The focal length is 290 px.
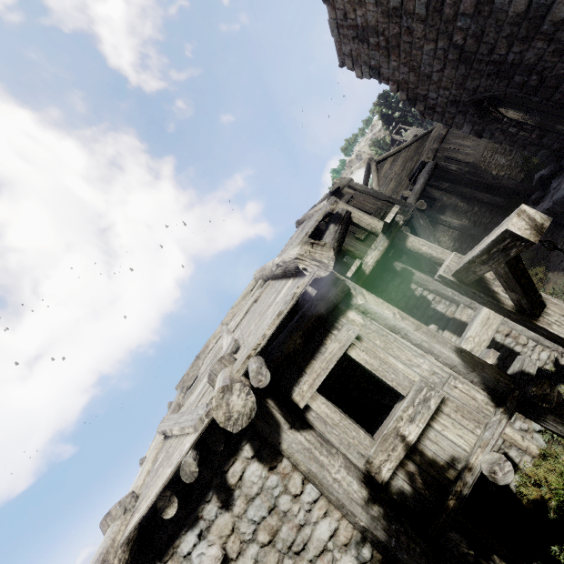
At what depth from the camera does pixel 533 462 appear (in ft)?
23.1

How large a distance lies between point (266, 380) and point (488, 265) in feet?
8.21

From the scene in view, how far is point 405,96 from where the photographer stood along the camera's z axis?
12332mm

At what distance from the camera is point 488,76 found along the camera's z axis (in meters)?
9.43

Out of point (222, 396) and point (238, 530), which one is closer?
point (222, 396)

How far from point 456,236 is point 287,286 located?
15.7m

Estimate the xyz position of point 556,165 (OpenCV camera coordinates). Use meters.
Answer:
(10.74, -4.58, 11.45)

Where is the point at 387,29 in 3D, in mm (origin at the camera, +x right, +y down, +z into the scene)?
(3592, -8553, 9810)

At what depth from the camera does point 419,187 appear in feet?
52.2

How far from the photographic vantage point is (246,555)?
146 inches

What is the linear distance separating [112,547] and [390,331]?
179 inches

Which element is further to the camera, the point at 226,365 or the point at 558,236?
the point at 558,236

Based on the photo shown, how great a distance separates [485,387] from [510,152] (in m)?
19.5

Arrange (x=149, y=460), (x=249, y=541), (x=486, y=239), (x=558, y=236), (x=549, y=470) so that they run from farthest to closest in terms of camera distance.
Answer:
(x=558, y=236) → (x=549, y=470) → (x=149, y=460) → (x=249, y=541) → (x=486, y=239)

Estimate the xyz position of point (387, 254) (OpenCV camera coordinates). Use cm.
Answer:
(297, -78, 816)

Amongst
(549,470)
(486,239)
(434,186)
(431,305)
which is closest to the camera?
(486,239)

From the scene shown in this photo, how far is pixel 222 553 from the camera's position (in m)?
3.70

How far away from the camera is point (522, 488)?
680cm

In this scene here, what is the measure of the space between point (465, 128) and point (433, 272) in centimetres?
855

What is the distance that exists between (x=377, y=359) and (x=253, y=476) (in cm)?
233

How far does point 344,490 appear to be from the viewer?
3.55 meters

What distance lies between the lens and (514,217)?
6.19ft

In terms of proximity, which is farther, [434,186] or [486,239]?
[434,186]
